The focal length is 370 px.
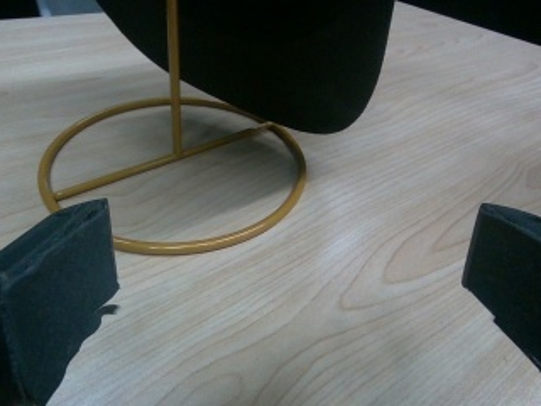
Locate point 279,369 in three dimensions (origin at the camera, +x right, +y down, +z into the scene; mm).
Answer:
(3, 62, 137)

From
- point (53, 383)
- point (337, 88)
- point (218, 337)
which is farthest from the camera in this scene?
point (337, 88)

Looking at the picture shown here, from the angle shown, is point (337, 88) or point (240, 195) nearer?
point (337, 88)

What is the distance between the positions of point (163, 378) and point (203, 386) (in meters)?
0.015

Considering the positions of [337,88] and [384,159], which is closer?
[337,88]

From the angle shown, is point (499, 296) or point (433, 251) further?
point (433, 251)

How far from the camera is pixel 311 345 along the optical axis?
146 millimetres

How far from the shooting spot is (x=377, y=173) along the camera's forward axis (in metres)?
0.244

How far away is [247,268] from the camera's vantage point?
172 millimetres

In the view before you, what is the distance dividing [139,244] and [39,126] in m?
0.144

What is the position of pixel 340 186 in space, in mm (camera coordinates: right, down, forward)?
(43, -10, 228)

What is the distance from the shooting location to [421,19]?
592 mm

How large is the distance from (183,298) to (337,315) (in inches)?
2.61

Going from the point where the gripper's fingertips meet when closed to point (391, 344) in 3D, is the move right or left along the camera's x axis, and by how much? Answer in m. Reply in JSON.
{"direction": "right", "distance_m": 0.044}

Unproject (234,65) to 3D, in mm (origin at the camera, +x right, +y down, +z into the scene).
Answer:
(-19, -71, 189)

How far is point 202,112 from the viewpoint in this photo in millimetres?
283

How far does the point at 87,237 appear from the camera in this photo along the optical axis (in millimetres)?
74

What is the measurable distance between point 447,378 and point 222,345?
87mm

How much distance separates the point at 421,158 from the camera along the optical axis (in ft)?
0.868

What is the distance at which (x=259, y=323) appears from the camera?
0.151 metres

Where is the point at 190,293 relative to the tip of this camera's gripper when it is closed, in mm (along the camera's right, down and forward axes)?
(-40, 32, 45)

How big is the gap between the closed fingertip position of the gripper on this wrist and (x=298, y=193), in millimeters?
103

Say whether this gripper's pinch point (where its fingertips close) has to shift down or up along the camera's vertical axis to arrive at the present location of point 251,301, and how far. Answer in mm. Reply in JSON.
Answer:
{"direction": "down", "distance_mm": 35}

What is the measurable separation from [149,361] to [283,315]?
2.19 inches

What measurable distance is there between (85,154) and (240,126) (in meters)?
0.109

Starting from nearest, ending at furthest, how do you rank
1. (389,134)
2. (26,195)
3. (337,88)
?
(337,88)
(26,195)
(389,134)

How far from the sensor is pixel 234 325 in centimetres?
14.9
